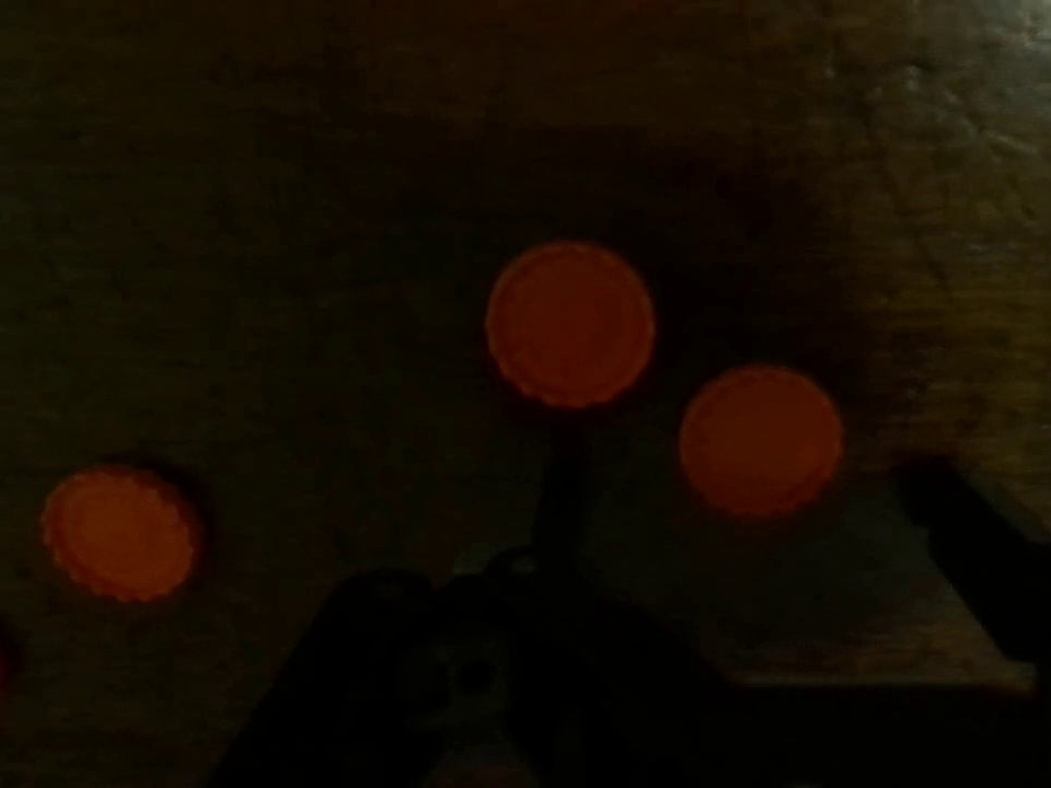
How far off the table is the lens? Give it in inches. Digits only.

6

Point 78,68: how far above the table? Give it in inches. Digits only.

0

